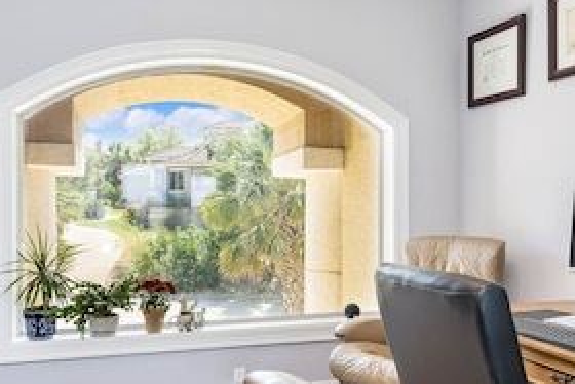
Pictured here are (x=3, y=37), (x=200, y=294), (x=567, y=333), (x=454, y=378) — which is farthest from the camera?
(x=200, y=294)

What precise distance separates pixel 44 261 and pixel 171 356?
0.84 meters

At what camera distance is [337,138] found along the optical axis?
3.74 metres

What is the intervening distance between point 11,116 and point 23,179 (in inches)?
14.5

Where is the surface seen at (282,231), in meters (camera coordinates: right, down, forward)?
(-0.03, 0.25, 3.63)

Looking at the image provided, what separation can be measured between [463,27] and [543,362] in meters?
2.37

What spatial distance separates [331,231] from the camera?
12.3ft

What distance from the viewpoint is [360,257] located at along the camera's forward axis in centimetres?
373

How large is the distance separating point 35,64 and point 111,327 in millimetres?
1414

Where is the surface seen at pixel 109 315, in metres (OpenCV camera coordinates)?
(-0.95, 0.66, 3.04)

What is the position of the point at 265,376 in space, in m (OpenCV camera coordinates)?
(-0.10, 0.87, 2.65)

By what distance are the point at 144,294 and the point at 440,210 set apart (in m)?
1.85

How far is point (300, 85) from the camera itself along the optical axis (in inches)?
136

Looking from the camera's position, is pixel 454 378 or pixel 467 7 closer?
pixel 454 378

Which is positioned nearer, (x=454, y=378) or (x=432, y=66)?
(x=454, y=378)

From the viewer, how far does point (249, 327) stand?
10.7ft

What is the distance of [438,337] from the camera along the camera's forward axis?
55.6 inches

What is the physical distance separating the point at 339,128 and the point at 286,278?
1.03 meters

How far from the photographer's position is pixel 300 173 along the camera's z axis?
3.68m

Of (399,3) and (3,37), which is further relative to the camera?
(399,3)

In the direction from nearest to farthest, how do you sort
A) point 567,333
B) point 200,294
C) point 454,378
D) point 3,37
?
point 454,378, point 567,333, point 3,37, point 200,294

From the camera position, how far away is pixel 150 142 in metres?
3.38

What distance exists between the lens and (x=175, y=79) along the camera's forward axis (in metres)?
3.37
